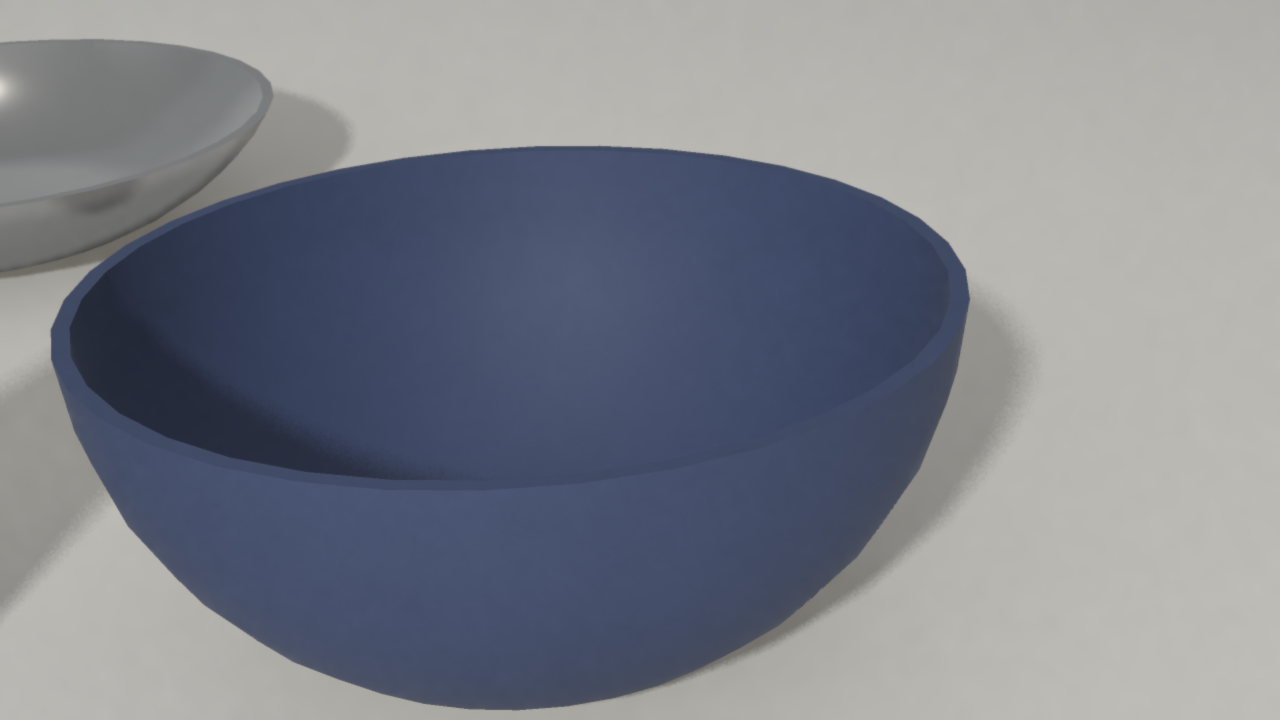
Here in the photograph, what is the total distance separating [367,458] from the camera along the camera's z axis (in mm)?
405

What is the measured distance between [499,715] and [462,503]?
0.071 meters

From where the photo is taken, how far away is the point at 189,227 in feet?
1.274

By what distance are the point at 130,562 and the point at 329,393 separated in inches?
1.93

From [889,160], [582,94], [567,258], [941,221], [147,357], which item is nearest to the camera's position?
[147,357]

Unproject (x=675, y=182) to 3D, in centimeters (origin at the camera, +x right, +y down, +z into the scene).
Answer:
(0.7, -3.5, 41.5)

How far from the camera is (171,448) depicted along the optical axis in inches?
11.77

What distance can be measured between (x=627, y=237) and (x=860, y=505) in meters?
0.119

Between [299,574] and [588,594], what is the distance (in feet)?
0.135

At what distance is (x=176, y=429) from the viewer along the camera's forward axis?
1.234ft

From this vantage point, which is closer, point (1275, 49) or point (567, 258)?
point (567, 258)

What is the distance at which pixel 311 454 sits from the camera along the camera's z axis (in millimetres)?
399

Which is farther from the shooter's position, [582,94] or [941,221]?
[582,94]

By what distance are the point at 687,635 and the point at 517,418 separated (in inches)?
4.46

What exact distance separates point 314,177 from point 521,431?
0.209 feet

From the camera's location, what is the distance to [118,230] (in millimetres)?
529

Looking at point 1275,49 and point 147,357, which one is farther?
point 1275,49

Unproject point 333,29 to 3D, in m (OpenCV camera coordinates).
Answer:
(-0.110, -0.119, 0.759)

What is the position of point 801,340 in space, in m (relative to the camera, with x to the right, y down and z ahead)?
(0.031, -0.004, 0.399)

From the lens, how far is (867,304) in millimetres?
386

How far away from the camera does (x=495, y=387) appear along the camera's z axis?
419 mm

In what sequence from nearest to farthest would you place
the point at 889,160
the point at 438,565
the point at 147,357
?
the point at 438,565
the point at 147,357
the point at 889,160

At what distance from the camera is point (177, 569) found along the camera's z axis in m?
0.321
